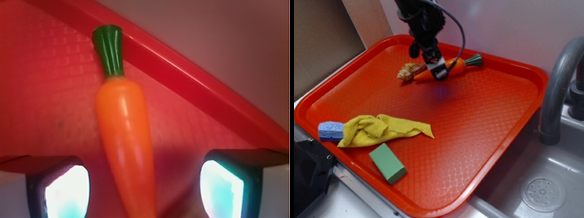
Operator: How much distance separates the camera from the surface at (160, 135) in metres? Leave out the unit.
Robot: 0.109
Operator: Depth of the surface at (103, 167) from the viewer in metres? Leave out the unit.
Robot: 0.099
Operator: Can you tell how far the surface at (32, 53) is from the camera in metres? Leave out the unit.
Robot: 0.102
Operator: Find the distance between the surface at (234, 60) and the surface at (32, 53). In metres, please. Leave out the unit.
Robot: 0.167
